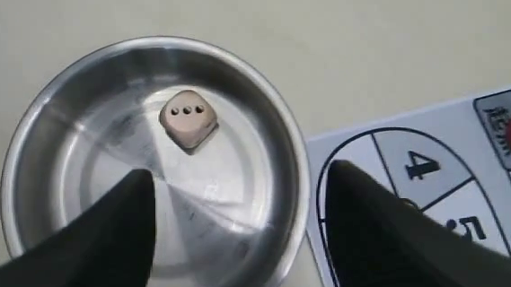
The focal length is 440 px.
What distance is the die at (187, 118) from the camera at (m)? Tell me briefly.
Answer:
Along the camera's viewing axis, the die at (187, 118) is 0.290m out.
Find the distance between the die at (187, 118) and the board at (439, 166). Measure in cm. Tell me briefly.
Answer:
A straight line from the die at (187, 118) to the board at (439, 166) would be 17.5cm long.
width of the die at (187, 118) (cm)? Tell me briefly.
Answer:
The real width of the die at (187, 118) is roughly 3.7cm.
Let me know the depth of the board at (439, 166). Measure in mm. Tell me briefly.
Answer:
The z-distance from the camera to the board at (439, 166) is 305mm.
